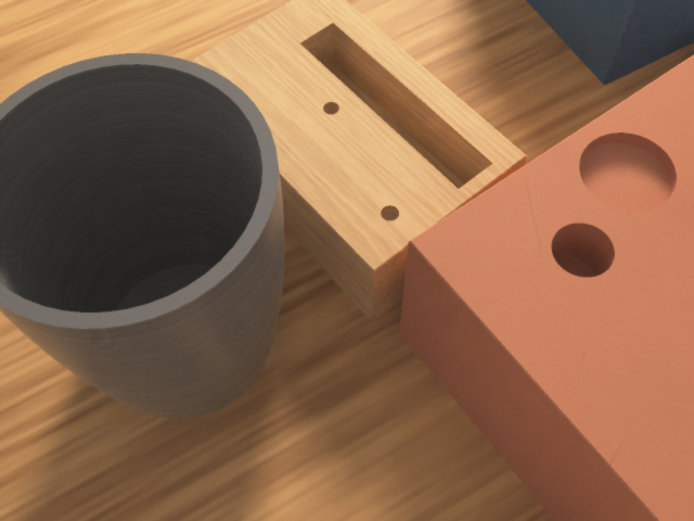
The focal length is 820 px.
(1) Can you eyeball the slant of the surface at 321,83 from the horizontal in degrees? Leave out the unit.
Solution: 0
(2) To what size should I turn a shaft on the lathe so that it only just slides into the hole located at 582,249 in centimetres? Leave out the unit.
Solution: 1.9
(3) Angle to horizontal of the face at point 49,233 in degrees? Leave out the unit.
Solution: 84
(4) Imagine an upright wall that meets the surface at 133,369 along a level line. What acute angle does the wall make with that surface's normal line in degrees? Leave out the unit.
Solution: 87
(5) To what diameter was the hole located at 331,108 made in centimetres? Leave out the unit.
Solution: 0.6
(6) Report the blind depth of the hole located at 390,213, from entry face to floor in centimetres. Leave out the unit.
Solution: 0.5
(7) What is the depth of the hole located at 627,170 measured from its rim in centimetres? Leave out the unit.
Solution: 0.5
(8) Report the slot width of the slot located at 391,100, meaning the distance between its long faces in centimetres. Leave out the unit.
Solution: 1.8
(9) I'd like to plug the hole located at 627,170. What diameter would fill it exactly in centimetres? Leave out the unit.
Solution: 3.1
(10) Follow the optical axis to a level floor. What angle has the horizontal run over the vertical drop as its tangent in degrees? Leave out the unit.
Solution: 29
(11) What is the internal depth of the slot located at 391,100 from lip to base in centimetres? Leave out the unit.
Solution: 2.6
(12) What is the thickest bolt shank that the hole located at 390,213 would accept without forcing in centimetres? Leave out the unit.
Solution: 0.7
